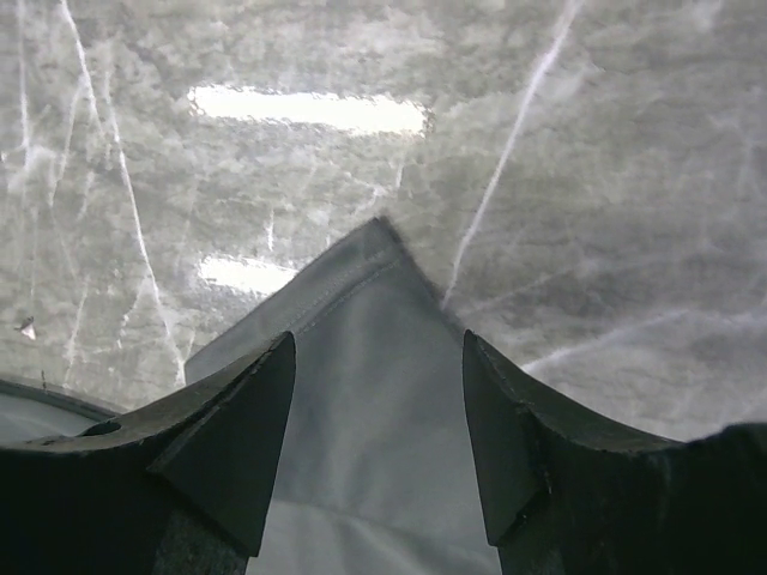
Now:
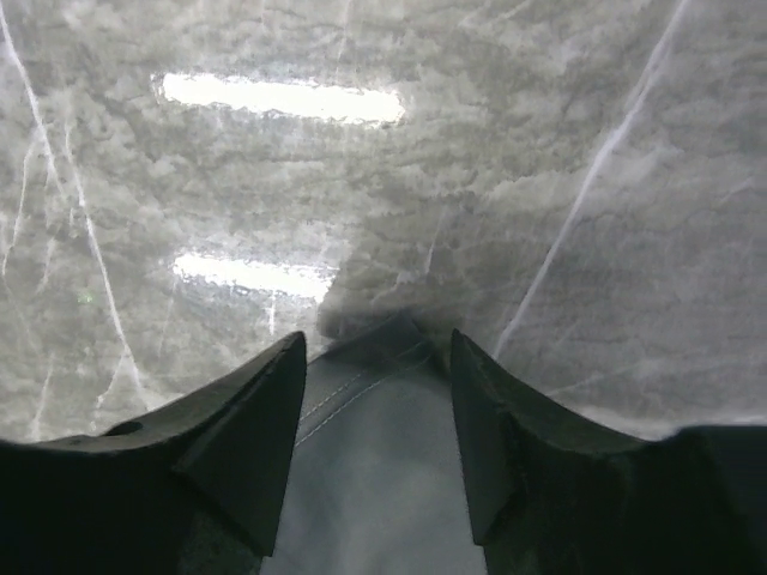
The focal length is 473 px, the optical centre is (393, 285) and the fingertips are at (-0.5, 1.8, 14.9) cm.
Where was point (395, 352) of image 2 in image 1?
[373, 260]
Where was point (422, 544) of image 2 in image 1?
[401, 444]
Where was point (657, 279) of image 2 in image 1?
[590, 185]
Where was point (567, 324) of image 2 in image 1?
[517, 228]
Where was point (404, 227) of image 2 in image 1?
[378, 146]
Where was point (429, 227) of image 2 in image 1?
[399, 145]
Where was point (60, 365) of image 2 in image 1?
[94, 287]
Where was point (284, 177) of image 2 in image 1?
[281, 108]
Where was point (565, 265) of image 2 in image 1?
[512, 175]
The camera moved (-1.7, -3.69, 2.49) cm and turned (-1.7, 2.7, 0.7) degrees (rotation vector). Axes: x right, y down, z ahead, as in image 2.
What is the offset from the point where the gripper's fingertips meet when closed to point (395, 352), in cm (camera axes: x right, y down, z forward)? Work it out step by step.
Same point in image 1: (373, 260)
Lens distortion: small
Without the rotation = (373, 260) rotated by (1.7, -2.7, -0.7) degrees = (350, 246)
Disparity in y = 246 - 352 = -106 px
Pixels from centre = 246 - 285 = -39 px
Depth = (focal length × move down - pixels from centre × move ahead) / disparity = (473 × (-3.69) - (-39) × 2.49) / (-106) = (-1745.37 - (-97.11)) / (-106) = -1648.26 / (-106) = 15.5 cm
Right of the camera = (x - centre x) × depth / focal length = (395 - 393) × 15.5 / 473 = 0.1 cm
Down from the camera = (y - centre y) × depth / focal length = (352 - 285) × 15.5 / 473 = 2.2 cm
Offset = (right, down, depth) - fingertips = (0.1, 2.2, 15.5) - (-0.5, 1.8, 14.9) = (0.6, 0.4, 0.6) cm
Between the fingers? yes
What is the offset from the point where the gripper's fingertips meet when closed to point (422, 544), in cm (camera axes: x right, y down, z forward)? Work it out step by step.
Same point in image 1: (401, 444)
Lens distortion: small
Without the rotation = (401, 444) rotated by (1.7, -2.7, -0.7) degrees = (381, 429)
Disparity in y = 429 - 544 = -115 px
Pixels from centre = 429 - 285 = 144 px
Depth = (focal length × move down - pixels from centre × move ahead) / disparity = (473 × (-3.69) - 144 × 2.49) / (-115) = (-1745.37 - 358.56) / (-115) = -2103.93 / (-115) = 18.3 cm
Right of the camera = (x - centre x) × depth / focal length = (422 - 393) × 18.3 / 473 = 1.1 cm
Down from the camera = (y - centre y) × depth / focal length = (544 - 285) × 18.3 / 473 = 10.0 cm
Offset = (right, down, depth) - fingertips = (1.1, 10.0, 18.3) - (-0.5, 1.8, 14.9) = (1.6, 8.2, 3.4) cm
Between the fingers? no
